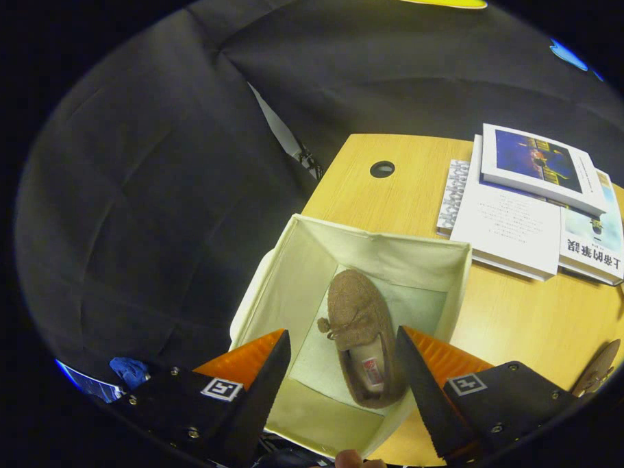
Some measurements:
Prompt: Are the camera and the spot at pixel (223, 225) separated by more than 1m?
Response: No

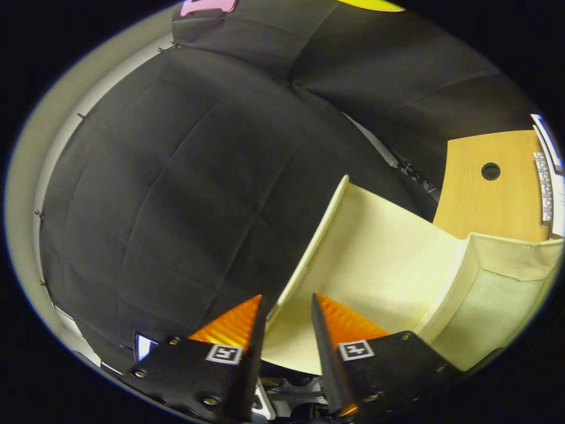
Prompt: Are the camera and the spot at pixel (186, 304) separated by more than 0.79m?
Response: No

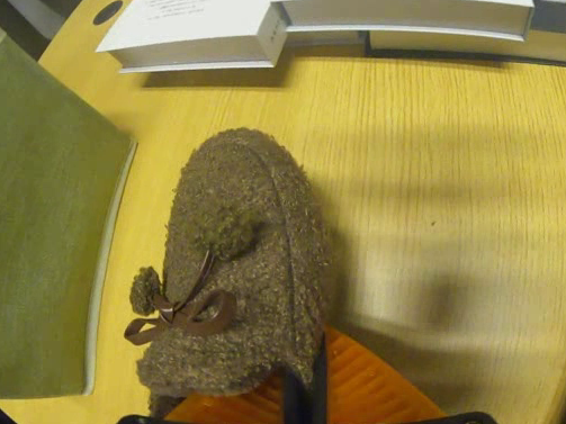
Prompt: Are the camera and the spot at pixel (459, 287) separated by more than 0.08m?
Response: Yes

